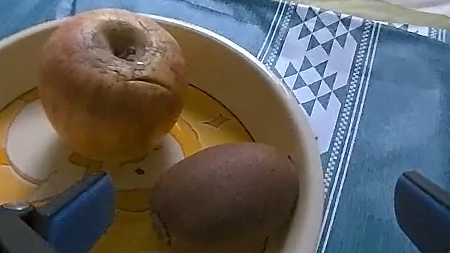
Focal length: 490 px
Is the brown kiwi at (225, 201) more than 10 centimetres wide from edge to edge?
no
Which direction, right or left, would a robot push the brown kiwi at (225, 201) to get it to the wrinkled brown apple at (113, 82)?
left
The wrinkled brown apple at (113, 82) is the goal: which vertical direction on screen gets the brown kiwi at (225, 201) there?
up
